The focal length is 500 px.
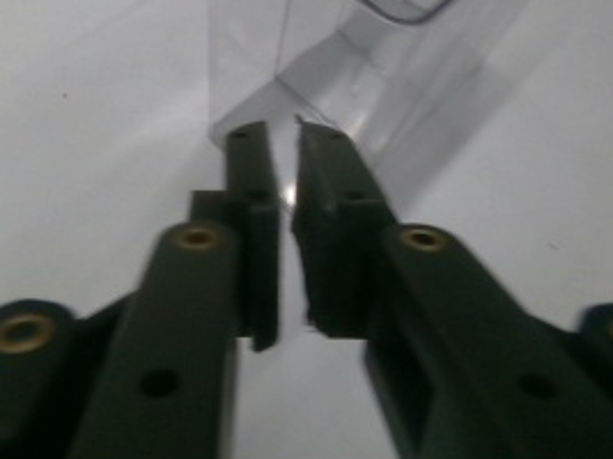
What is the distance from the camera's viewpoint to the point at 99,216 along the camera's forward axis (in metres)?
0.177

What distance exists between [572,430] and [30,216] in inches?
6.90

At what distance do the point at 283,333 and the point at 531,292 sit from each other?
94 millimetres

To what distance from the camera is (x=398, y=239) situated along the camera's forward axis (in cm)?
8.3

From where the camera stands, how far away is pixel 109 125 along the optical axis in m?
0.192

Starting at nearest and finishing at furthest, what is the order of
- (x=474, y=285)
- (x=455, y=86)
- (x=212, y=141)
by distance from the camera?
1. (x=474, y=285)
2. (x=212, y=141)
3. (x=455, y=86)

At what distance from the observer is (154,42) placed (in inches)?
8.35

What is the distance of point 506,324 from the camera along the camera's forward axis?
0.066 m

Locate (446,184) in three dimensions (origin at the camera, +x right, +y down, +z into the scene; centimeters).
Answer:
(5.6, -1.8, 20.8)

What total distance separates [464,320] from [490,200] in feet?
0.502

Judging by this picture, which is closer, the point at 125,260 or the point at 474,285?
the point at 474,285

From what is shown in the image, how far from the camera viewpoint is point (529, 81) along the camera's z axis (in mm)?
238

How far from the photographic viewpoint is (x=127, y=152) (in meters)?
0.189

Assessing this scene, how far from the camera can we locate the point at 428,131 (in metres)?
0.217

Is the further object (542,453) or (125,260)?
(125,260)

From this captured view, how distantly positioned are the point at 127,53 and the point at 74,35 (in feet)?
0.084

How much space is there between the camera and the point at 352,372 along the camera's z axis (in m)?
0.172

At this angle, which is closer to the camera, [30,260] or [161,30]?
[30,260]

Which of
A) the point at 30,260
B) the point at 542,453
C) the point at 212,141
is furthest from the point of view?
the point at 212,141

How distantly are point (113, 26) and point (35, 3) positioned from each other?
0.038m

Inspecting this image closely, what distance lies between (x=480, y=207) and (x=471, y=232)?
13 mm

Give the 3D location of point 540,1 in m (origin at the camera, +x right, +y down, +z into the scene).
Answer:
(0.117, -0.116, 0.261)

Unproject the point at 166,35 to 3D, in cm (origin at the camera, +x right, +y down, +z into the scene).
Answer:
(-6.3, -8.7, 21.5)
